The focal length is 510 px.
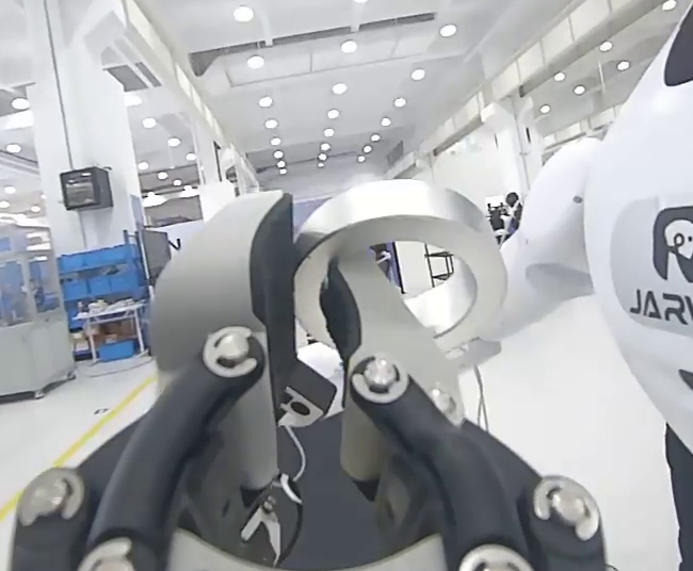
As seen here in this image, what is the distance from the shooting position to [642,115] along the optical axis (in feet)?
0.860

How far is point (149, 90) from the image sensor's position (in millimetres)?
6932

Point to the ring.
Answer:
(403,274)

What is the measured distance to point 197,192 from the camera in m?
7.514

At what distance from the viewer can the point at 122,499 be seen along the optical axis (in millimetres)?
69

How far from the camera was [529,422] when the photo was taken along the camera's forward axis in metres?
3.068

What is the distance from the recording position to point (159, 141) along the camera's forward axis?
294.01 inches

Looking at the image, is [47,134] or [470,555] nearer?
[470,555]

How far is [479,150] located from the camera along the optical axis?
8.009m

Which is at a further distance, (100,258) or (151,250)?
(151,250)

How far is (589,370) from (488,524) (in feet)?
13.167

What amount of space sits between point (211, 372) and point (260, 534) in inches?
13.90

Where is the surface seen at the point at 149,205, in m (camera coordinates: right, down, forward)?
(-2.978, -1.213, 7.471)

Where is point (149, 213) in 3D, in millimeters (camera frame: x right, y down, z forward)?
(-2984, -1086, 7497)

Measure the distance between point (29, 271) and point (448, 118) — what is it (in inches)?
257.39

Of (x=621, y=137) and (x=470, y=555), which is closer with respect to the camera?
(x=470, y=555)

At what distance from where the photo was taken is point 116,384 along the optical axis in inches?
212.65

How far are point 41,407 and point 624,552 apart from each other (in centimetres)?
508.7
